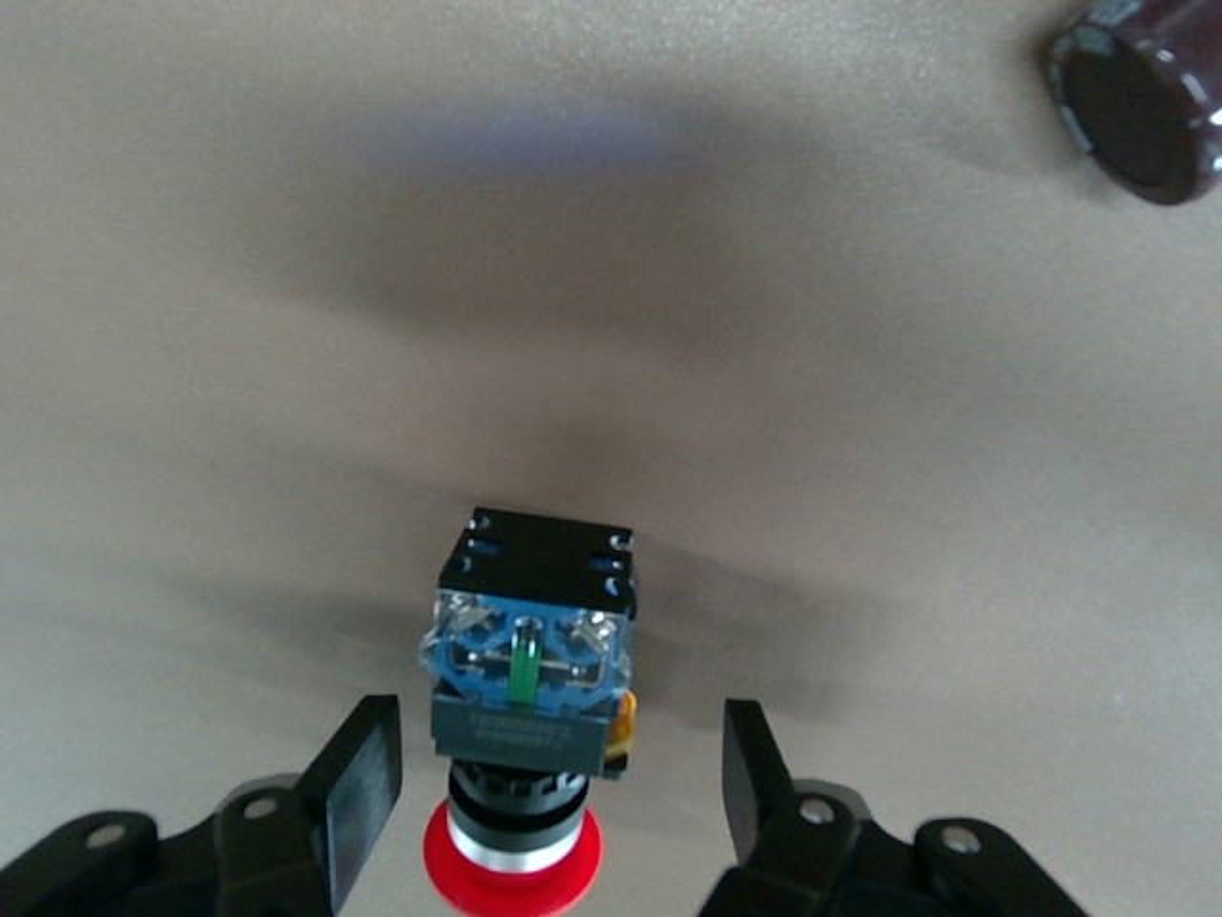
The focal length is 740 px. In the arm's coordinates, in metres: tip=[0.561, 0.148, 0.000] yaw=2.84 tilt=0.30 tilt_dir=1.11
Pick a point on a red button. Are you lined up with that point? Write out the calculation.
Red button: pixel (527, 719)
Spot straight below the gripper: (567, 730)
Gap right in the image ~ -0.005 m
Gap up in the image ~ 0.025 m
Image right, in the arm's axes = (cos(yaw), sin(yaw)) = (cos(2.84), sin(2.84)) = (-0.955, 0.297)
Image up, in the arm's axes = (-sin(yaw), cos(yaw)) = (-0.297, -0.955)
Move = gap right * image right + gap up * image up = -0.005 * (-0.955, 0.297) + 0.025 * (-0.297, -0.955) = (-0.003, -0.025) m
Target = tip + move = (0.561, 0.148) + (-0.003, -0.025) = (0.558, 0.123) m
Length of the move = sqrt((-0.003)**2 + (-0.025)**2) = 0.025 m
Lined up (within 0.02 m)? 0.025 >= 0.02, so no
